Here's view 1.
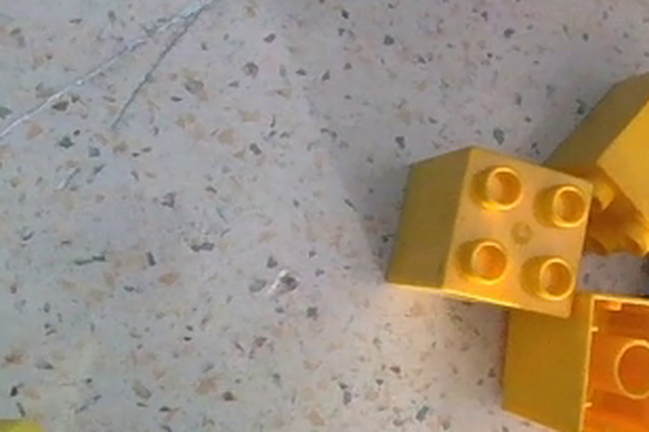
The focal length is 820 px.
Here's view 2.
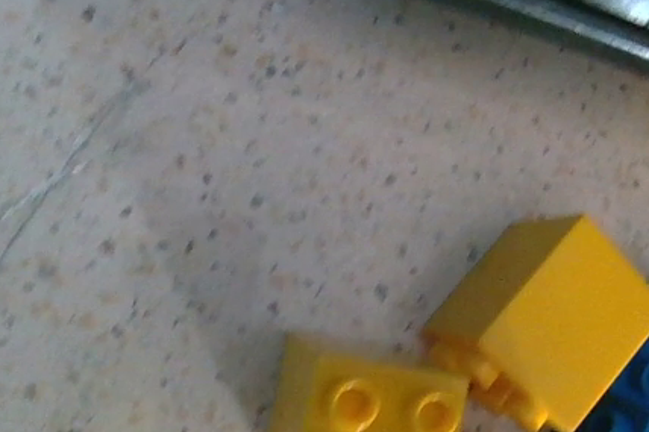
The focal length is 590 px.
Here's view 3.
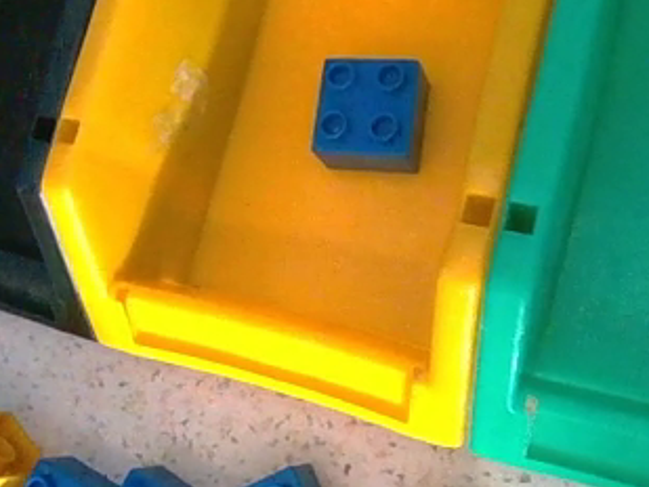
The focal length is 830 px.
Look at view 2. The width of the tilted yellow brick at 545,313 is 4 centimetres.
